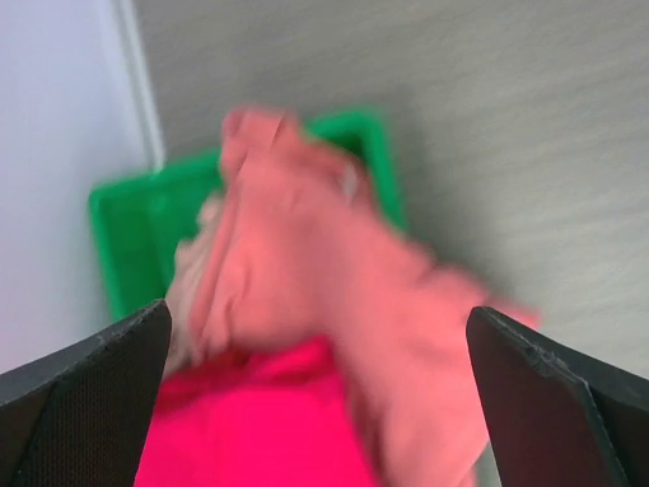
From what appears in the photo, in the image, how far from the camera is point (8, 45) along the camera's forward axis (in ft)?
1.294

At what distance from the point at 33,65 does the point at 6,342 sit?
22.6cm

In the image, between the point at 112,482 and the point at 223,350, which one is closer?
the point at 112,482

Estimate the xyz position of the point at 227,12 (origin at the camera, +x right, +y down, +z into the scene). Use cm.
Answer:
(-8.1, -19.2, 41.7)

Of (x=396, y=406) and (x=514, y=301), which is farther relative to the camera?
(x=514, y=301)

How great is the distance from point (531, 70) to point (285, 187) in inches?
7.48

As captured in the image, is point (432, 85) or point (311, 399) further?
point (432, 85)

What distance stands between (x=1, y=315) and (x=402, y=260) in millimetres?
282

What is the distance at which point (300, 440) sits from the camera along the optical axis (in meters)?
0.322

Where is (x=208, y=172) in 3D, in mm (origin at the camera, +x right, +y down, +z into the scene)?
(-90, -55, 389)

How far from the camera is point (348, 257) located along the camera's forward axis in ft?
1.022

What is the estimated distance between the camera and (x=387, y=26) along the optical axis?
0.375 metres

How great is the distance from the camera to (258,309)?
14.93 inches

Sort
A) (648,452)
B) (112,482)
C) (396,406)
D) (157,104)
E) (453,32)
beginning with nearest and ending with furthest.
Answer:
(648,452), (112,482), (396,406), (453,32), (157,104)

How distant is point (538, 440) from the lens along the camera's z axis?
9.9 centimetres

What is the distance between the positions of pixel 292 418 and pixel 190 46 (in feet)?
1.041

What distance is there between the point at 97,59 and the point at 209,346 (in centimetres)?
28.9

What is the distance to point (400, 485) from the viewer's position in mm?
310

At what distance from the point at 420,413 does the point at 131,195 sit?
0.280m

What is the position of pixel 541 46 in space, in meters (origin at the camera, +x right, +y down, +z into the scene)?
(0.150, -0.137, 0.342)

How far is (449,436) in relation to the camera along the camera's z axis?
0.294 m

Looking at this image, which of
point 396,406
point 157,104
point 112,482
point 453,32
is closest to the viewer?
point 112,482

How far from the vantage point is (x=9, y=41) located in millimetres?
396
